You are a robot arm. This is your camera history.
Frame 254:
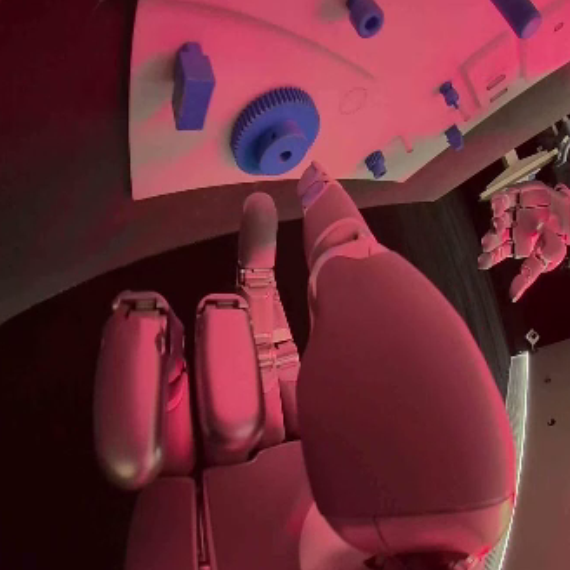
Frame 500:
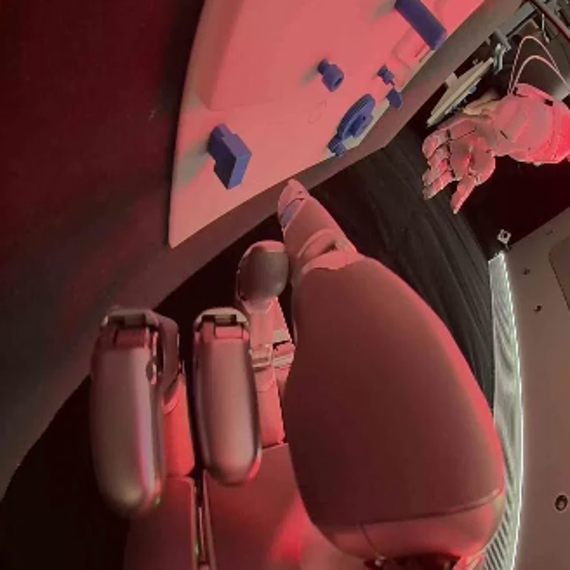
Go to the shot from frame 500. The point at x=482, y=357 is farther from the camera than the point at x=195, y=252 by 0.975 meters.
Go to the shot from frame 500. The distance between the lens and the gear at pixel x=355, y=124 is 0.259 meters.
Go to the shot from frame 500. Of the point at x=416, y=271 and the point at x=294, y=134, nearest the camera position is the point at x=294, y=134.
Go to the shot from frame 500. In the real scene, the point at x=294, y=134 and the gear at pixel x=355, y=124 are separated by 0.105 meters, point to point.
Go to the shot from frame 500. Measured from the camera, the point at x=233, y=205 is 0.228 meters away.
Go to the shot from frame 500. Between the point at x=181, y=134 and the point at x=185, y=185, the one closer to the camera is the point at x=181, y=134.
